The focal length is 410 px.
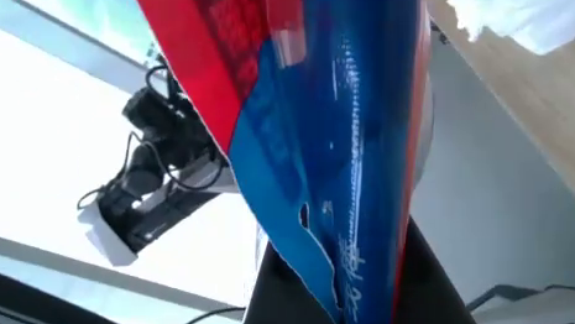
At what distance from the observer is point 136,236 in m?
0.658

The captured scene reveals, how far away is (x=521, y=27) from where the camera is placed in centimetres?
39.5

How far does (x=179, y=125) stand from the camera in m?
0.609

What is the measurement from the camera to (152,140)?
600mm

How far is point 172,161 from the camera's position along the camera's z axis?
615 millimetres

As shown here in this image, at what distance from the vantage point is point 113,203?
0.635 meters

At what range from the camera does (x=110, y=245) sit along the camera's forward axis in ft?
2.142

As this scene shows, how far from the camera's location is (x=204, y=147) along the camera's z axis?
616 millimetres
